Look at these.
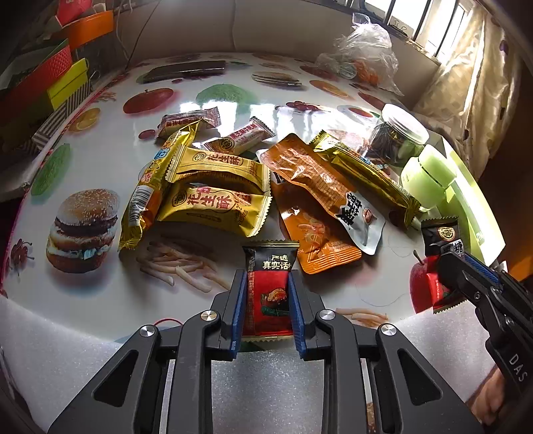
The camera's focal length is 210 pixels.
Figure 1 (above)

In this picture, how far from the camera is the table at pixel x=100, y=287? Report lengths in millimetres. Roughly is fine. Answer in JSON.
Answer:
{"value_mm": 109}
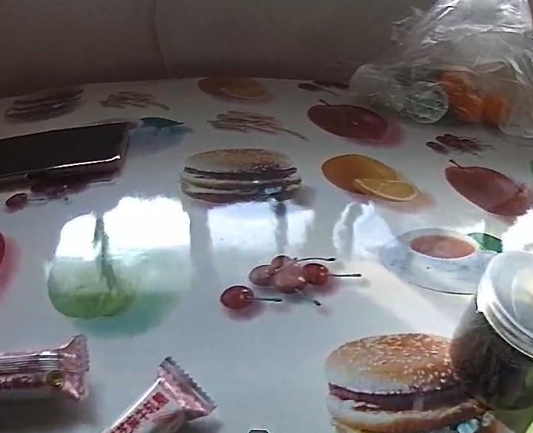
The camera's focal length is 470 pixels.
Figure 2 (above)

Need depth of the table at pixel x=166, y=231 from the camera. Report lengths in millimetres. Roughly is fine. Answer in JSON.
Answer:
{"value_mm": 307}
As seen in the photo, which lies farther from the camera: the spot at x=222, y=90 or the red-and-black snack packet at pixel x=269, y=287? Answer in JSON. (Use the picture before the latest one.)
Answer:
{"value": "spot at x=222, y=90"}
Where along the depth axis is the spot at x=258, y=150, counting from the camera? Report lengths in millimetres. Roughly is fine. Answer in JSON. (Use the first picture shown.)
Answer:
{"value_mm": 188}
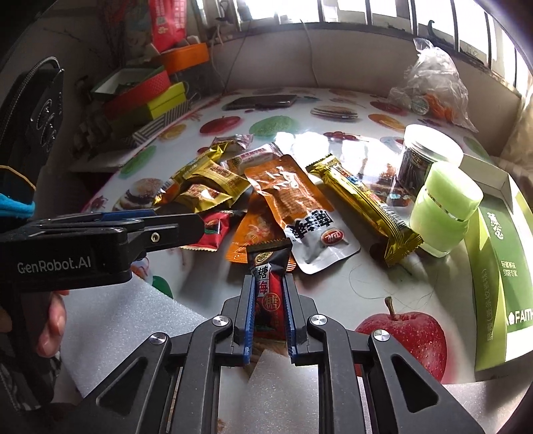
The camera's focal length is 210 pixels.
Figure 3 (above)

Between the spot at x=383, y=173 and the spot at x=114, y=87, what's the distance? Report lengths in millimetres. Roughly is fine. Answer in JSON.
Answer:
{"value_mm": 689}
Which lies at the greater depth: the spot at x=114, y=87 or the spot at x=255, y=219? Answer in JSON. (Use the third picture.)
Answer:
{"value": "spot at x=114, y=87"}
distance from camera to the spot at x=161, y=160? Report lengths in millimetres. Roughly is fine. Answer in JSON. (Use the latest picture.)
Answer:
{"value_mm": 307}
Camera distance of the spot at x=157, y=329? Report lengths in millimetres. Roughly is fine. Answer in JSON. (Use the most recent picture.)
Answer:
{"value_mm": 126}
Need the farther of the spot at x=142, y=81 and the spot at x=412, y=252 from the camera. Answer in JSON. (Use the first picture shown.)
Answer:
{"value": "spot at x=142, y=81"}
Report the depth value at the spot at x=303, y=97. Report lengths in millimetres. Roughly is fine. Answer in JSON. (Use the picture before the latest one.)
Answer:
{"value_mm": 505}
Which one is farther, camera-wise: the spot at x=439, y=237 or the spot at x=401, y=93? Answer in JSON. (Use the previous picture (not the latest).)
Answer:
{"value": "spot at x=401, y=93"}
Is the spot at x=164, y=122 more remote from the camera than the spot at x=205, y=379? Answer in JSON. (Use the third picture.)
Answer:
{"value": true}
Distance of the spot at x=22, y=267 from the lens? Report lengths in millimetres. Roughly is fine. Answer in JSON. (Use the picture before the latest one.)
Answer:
{"value_mm": 275}
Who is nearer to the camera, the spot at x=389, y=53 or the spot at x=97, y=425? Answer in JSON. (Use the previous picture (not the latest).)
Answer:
{"value": "spot at x=97, y=425"}
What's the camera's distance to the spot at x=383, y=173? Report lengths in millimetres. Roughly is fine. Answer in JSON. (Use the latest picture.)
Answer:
{"value_mm": 202}
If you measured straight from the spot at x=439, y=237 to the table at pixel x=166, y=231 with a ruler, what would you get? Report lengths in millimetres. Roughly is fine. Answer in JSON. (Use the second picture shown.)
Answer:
{"value_mm": 193}
